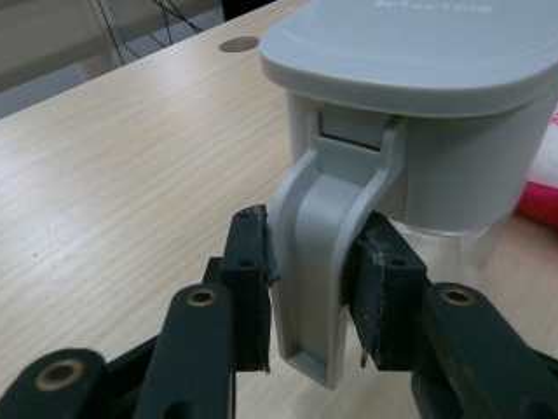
[request] In the actual world, the spot at [211, 212] is how far from the spot at [86, 164]?
[reply] My estimate is 4.7 in.
[request] Taking depth into account, what's the distance between the spot at [248, 130] and the spot at [53, 252]?
[reply] The distance is about 6.2 in.
[request] Which is farther out, the spot at [53, 252] or the spot at [131, 30]?
[reply] Farther: the spot at [131, 30]
[request] I want the one farther from the camera, the spot at [211, 212] or the spot at [248, 130].
[reply] That's the spot at [248, 130].
[request] How far off is the spot at [23, 346] from whoever took this picture?
[reply] I'd say 6.7 in.
[request] What's nearer the camera in this picture, the spot at [86, 164] or the spot at [58, 128]?
[reply] The nearer one is the spot at [86, 164].
